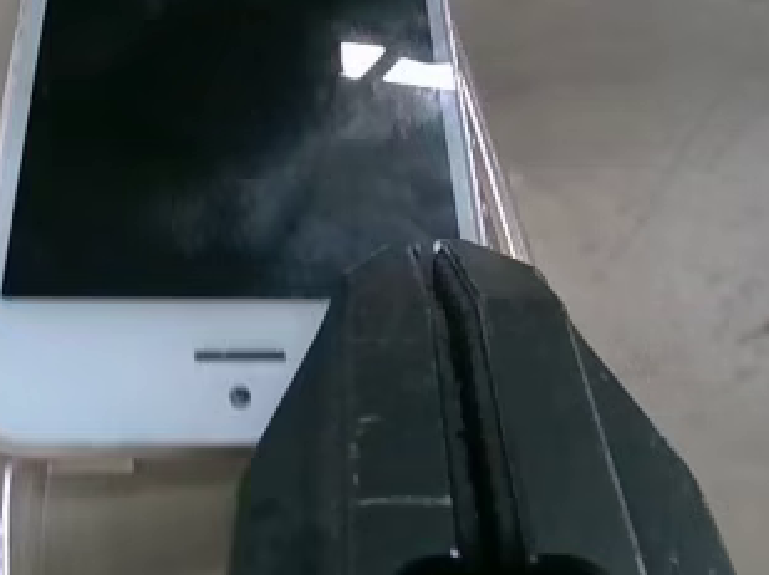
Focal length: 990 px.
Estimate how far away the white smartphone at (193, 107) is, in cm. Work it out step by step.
Physical span ≈ 5.7 cm
Edge pixels: (7, 78), (467, 150)
Apparent span = √((467 - 7)² + (150 - 78)²) = 466 px
Distance = focal length × physical span / apparent span = 990 × 5.7 / 466 = 12.1 cm
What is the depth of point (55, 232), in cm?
10.9
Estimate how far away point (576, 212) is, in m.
0.124
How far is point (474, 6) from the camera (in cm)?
15.4
